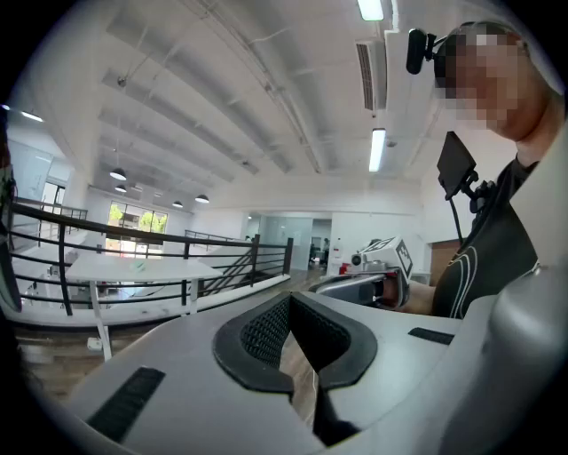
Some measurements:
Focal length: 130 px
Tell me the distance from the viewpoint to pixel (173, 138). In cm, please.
341.2 centimetres
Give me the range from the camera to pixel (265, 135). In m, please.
3.508 metres
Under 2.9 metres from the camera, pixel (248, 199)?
Nope
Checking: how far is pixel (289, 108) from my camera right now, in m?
2.194 metres
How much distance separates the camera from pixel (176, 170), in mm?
5346 millimetres
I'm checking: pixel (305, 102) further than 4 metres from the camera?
Nope
